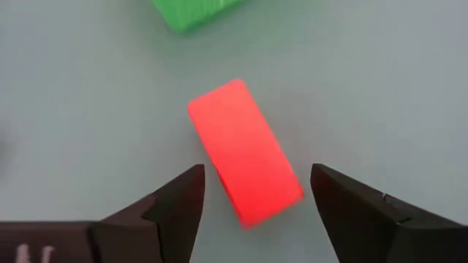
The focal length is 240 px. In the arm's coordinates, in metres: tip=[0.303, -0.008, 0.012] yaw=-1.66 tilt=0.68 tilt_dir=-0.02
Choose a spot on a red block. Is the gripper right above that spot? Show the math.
Red block: at (245, 149)
Spot straight below the gripper: (257, 172)
Offset right in the picture ≈ -0.006 m
Offset up in the picture ≈ 0.009 m
Picture right, in the arm's axes = (cos(yaw), sin(yaw)) = (cos(-1.66), sin(-1.66)) = (-0.089, -0.996)
Picture up, in the arm's axes = (-sin(yaw), cos(yaw)) = (0.996, -0.089)
Move = offset right * picture right + offset up * picture up = -0.006 * (-0.089, -0.996) + 0.009 * (0.996, -0.089) = (0.009, 0.005) m
Target = tip + move = (0.303, -0.008) + (0.009, 0.005) = (0.312, -0.003) m
Length of the move = sqrt(0.009^2 + 0.005^2) = 0.010 m
Lined up (within 0.02 m)? 0.010 < 0.02, so yes
